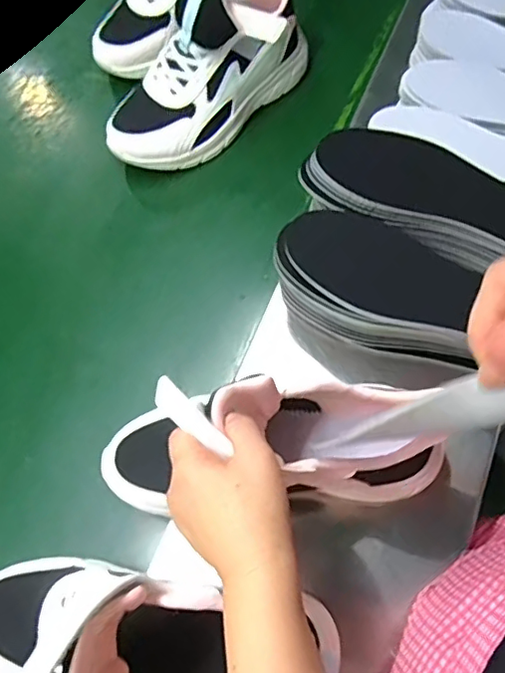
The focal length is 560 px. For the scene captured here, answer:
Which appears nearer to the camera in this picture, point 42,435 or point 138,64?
point 42,435

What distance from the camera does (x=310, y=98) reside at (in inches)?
27.54

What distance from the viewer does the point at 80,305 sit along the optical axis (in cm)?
58.5

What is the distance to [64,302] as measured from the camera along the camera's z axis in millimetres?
589

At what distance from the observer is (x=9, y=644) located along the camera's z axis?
15.43 inches

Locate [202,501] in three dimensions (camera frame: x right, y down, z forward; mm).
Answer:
(-28, 92, 305)

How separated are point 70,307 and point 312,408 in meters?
0.281

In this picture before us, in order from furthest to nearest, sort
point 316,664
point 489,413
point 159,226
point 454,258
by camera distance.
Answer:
point 159,226
point 454,258
point 489,413
point 316,664

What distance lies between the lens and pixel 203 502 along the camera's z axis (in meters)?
0.305

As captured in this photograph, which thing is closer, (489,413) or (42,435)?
(489,413)

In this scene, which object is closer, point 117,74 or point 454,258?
point 454,258

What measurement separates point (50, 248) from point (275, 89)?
1.041 feet

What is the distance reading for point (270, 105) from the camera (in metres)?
0.694

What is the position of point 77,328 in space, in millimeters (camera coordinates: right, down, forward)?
(-176, -7, 574)

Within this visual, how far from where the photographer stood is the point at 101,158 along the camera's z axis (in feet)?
2.202

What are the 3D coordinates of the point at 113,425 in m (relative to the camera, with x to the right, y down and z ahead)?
(-0.133, 0.086, 0.535)

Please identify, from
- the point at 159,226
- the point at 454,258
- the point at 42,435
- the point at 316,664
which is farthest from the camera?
the point at 159,226

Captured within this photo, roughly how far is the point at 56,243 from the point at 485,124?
464 mm

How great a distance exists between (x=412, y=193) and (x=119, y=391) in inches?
12.74

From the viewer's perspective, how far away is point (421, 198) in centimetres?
47.0

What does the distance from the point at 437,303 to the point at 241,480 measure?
26.9 cm

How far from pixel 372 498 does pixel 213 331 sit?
23.1 cm

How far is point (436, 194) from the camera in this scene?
469mm
